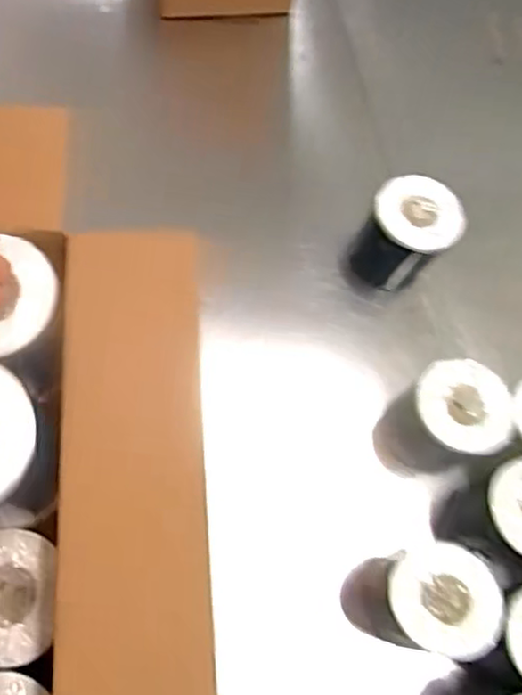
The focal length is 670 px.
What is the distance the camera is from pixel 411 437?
2.539 feet

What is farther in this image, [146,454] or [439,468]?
[439,468]

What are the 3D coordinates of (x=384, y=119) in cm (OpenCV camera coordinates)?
(17.8, -34.4, 103.9)

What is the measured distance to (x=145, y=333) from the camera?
46.0cm

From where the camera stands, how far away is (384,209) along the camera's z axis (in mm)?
774

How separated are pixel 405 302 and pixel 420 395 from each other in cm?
21.2

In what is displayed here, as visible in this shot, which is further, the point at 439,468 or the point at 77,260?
the point at 439,468

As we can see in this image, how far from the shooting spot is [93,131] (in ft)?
3.573

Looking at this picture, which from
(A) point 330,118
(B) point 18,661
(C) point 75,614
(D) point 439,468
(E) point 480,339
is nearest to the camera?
(C) point 75,614

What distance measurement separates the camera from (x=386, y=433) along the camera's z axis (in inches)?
30.89

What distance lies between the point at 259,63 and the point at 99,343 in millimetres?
690

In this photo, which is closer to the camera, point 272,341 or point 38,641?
point 38,641

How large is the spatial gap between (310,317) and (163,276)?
45.6 cm

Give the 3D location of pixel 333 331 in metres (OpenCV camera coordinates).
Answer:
(0.086, -0.022, 0.886)

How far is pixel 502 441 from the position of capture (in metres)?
0.701

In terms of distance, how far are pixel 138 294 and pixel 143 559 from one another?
175 millimetres

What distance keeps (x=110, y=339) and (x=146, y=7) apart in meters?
0.705

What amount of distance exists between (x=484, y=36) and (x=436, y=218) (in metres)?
0.407

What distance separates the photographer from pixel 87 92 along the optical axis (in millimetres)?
1060

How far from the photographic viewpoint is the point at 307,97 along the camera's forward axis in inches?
40.78

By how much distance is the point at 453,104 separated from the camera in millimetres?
1016

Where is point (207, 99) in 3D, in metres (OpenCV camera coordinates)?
(-0.088, -0.393, 1.043)

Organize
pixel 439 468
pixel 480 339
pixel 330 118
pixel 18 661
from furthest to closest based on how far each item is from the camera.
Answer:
pixel 330 118 → pixel 480 339 → pixel 439 468 → pixel 18 661
